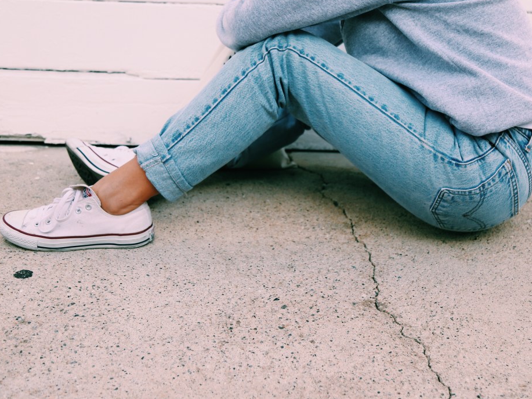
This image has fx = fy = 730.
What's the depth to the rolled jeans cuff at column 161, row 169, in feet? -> 4.2 ft.
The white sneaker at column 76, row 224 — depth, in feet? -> 4.2 ft.
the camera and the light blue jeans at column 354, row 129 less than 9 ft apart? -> Yes.
